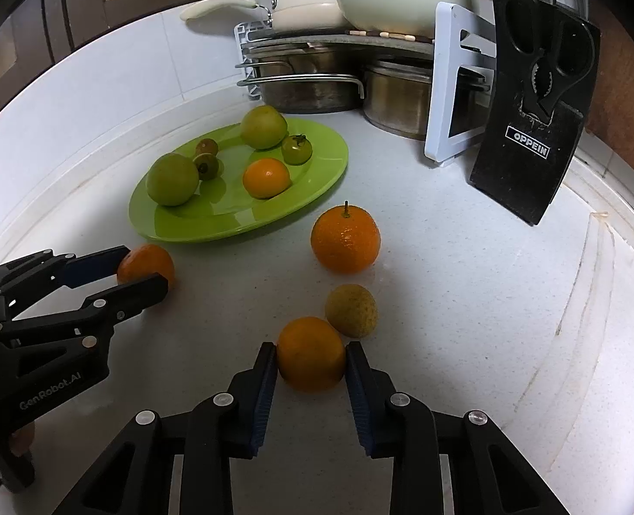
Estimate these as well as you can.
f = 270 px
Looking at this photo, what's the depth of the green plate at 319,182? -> Around 19.7 cm
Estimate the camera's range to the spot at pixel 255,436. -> Around 6.4 cm
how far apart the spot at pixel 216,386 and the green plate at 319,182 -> Around 15.6 cm
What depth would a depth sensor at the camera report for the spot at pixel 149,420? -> Around 5.6 cm
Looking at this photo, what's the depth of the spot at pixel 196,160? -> Around 23.0 cm
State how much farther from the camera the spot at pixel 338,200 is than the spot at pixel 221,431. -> Around 15.3 cm
